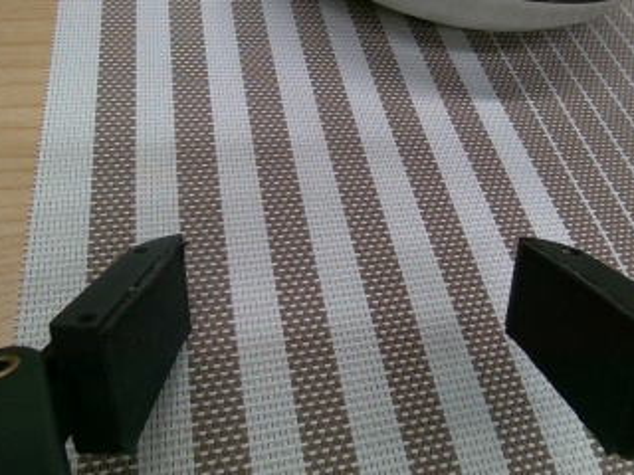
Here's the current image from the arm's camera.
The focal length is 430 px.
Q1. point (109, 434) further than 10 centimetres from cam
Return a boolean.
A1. false

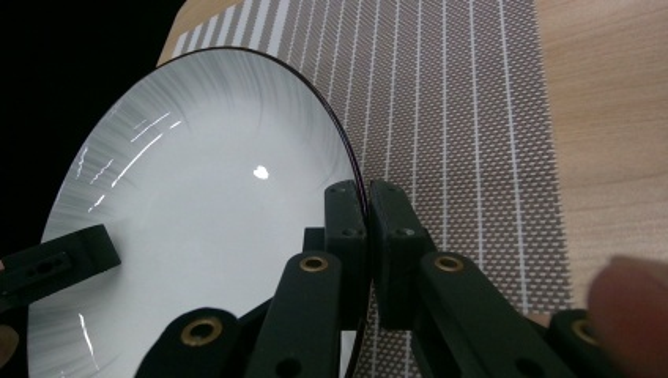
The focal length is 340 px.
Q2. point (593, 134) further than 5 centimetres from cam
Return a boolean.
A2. true

